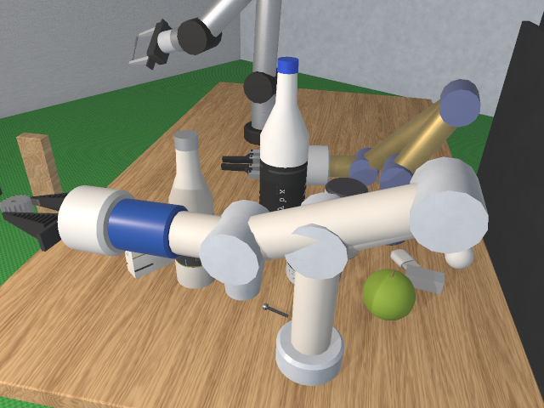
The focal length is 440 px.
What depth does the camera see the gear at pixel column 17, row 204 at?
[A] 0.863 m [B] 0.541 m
[B]
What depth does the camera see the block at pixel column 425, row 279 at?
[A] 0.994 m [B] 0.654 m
[B]
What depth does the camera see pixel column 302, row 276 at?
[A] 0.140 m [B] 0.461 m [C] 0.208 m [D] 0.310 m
[B]
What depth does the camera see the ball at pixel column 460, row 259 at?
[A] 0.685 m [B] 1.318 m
[A]
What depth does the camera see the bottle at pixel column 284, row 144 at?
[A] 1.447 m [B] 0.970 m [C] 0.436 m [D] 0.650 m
[D]
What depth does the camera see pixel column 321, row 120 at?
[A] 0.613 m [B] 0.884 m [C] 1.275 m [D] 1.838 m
[C]
